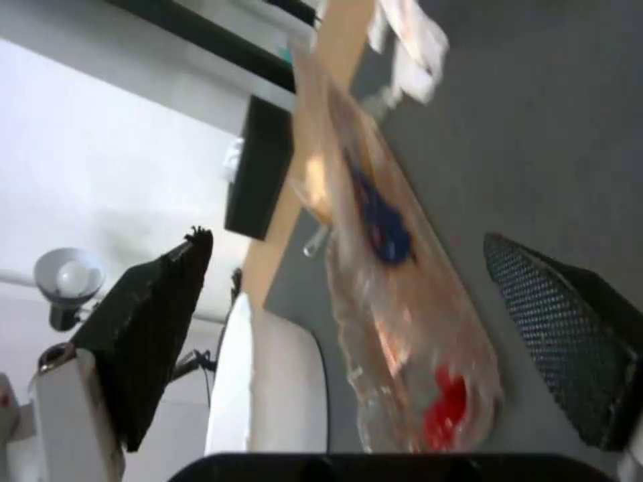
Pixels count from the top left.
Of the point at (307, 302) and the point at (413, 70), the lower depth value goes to the point at (413, 70).
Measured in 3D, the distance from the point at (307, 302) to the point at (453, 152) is 265 mm.
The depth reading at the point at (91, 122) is 689 mm.
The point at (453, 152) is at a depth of 240 mm.
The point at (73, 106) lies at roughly 667 mm from the camera.
